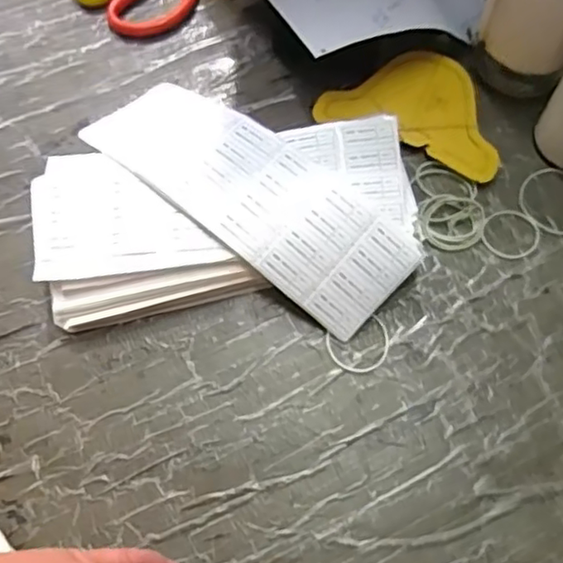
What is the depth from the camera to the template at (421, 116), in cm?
48.6
